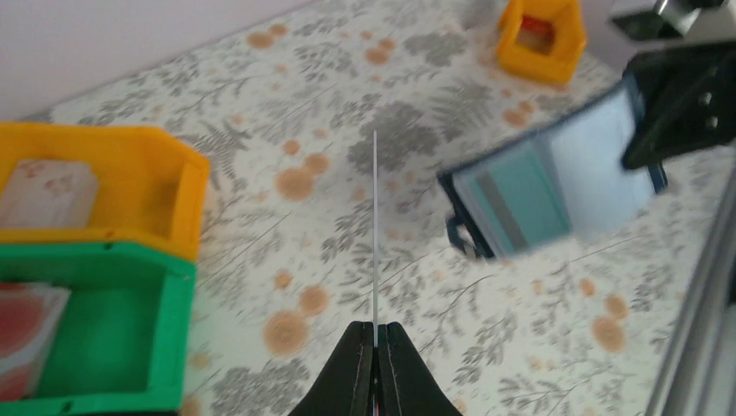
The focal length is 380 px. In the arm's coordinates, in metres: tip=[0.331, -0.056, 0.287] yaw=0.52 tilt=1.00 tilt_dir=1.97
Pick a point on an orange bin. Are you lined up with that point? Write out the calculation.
Orange bin: pixel (152, 172)
Where the gripper would land if lowered vertically: (319, 410)
Offset right in the picture: about -0.194 m
Offset up in the picture: about 0.219 m
Picture right, in the arm's axes = (cos(yaw), sin(yaw)) = (cos(0.52), sin(0.52)) = (0.868, 0.497)
Picture up, in the arm's axes = (-sin(yaw), cos(yaw)) = (-0.497, 0.868)
Move = offset right * picture right + offset up * picture up = -0.194 * (0.868, 0.497) + 0.219 * (-0.497, 0.868) = (-0.277, 0.094) m
Goal = tip + move = (0.331, -0.056) + (-0.277, 0.094) = (0.054, 0.038) m
Length of the move = sqrt((-0.277)^2 + 0.094^2) = 0.293 m
Lined up (within 0.02 m)? 0.293 >= 0.02, so no
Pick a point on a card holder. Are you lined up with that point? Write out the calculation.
Card holder: pixel (548, 188)
Where the gripper would land if lowered vertically: (319, 410)
Offset right in the picture: about 0.155 m
Offset up in the picture: about 0.142 m
Picture right, in the arm's axes = (cos(yaw), sin(yaw)) = (cos(0.52), sin(0.52)) = (0.868, 0.497)
Picture up, in the arm's axes = (-sin(yaw), cos(yaw)) = (-0.497, 0.868)
Move = offset right * picture right + offset up * picture up = 0.155 * (0.868, 0.497) + 0.142 * (-0.497, 0.868) = (0.064, 0.200) m
Goal = tip + move = (0.331, -0.056) + (0.064, 0.200) = (0.395, 0.144) m
Length of the move = sqrt(0.064^2 + 0.200^2) = 0.210 m
Lined up (within 0.02 m)? 0.210 >= 0.02, so no
